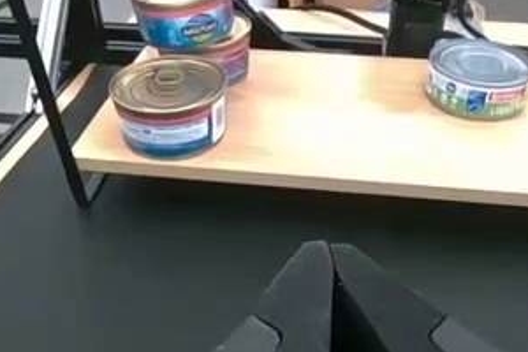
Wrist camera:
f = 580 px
> What width must the gripper clear to close on the tin at (164,88)? No need to be exact.
8 cm.
> Find the depth of the tin at (164,88). No need to be exact.
41 cm.
